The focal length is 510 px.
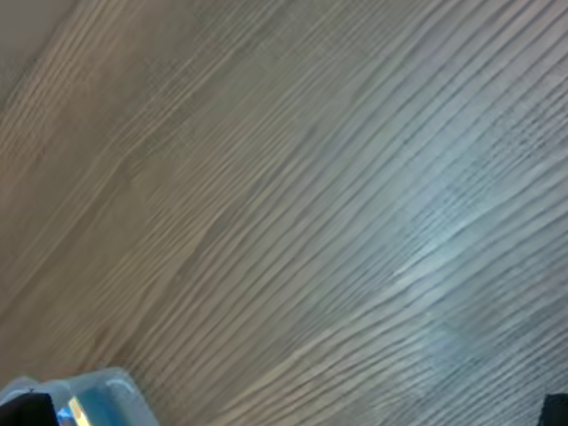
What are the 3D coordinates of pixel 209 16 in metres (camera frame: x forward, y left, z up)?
(0.409, 0.059, 0.156)

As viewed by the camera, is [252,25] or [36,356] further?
[36,356]

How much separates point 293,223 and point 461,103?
0.140 metres

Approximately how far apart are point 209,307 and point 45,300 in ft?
0.611

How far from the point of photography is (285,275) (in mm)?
374

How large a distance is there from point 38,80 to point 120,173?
0.140 metres

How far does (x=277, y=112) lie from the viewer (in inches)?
15.00

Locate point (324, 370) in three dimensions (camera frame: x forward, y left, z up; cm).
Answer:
(35.8, -2.9, -11.4)

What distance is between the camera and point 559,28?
303 millimetres

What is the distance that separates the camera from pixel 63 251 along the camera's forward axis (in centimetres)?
47.2

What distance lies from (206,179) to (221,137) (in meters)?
0.036

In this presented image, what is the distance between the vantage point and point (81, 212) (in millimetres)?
464

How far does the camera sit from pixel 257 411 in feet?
1.248

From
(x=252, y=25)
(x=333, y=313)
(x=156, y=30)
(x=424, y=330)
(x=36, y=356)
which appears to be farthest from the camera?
(x=36, y=356)

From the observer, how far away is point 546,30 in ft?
1.003

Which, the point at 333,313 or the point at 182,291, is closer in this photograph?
the point at 333,313

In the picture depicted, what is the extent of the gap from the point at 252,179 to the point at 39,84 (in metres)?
0.254

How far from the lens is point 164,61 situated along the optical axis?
0.427m

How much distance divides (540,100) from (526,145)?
1.10 inches

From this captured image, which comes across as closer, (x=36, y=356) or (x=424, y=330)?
(x=424, y=330)

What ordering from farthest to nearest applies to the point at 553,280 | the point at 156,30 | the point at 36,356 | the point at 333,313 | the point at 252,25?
the point at 36,356 > the point at 156,30 > the point at 252,25 > the point at 333,313 > the point at 553,280

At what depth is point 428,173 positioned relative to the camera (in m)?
0.333

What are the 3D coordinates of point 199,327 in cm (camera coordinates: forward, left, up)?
(40.5, 6.8, -9.3)
